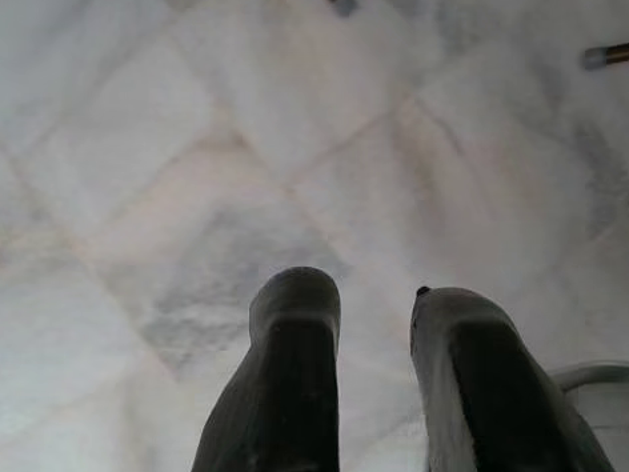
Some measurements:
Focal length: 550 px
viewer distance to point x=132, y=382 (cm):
67.2
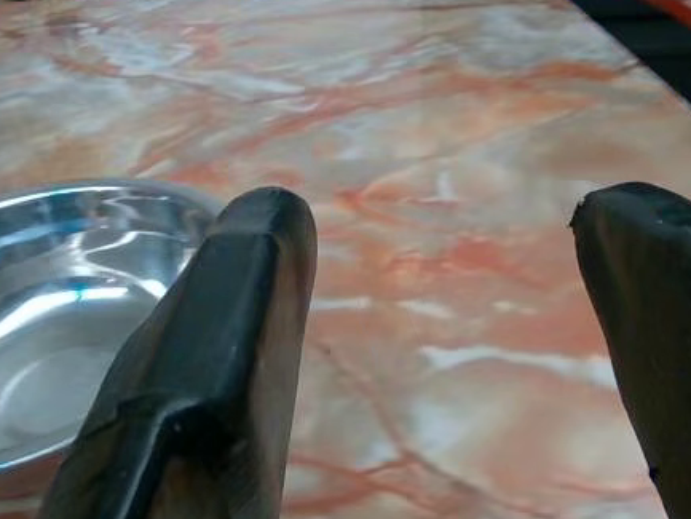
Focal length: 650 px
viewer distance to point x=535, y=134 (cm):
40.3
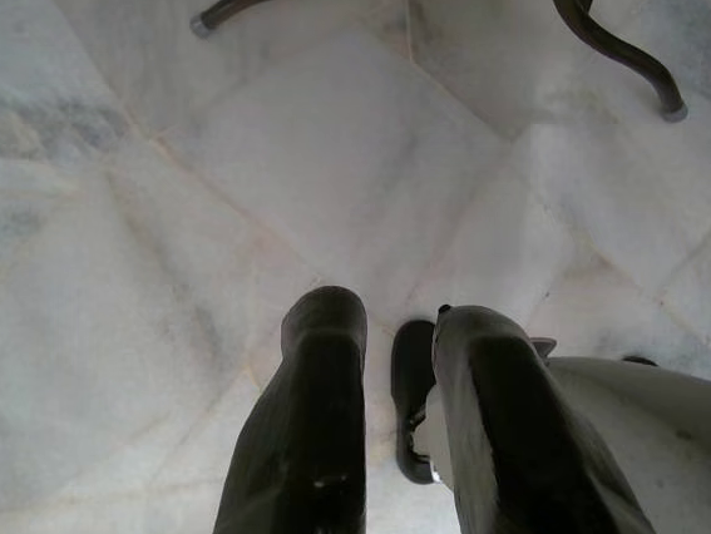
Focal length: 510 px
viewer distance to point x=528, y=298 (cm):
67.0
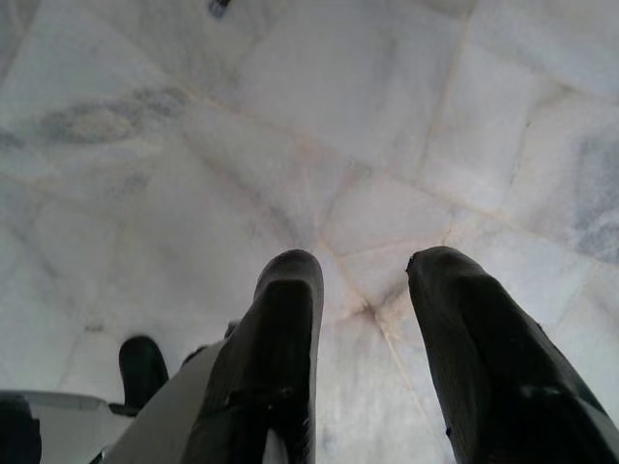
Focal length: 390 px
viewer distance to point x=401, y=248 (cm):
65.3
